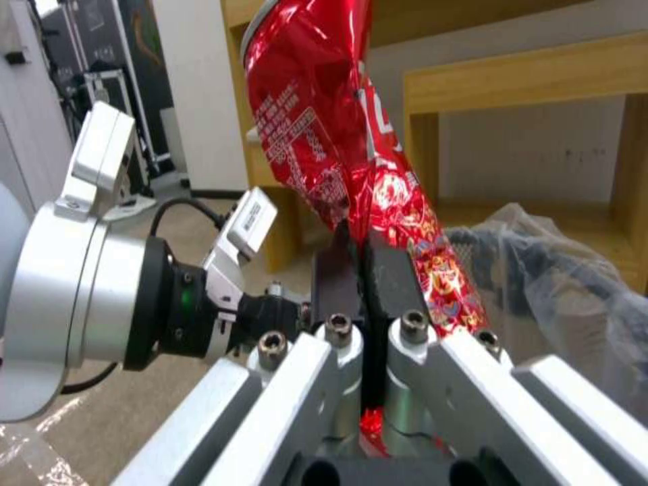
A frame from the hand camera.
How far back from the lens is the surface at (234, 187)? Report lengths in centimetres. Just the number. 208.0
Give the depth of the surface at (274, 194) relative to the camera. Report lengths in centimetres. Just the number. 120.0
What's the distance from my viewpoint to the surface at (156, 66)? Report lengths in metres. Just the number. 2.574
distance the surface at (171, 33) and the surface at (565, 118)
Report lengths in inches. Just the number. 80.3
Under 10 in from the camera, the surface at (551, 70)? no
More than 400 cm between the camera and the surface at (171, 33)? no
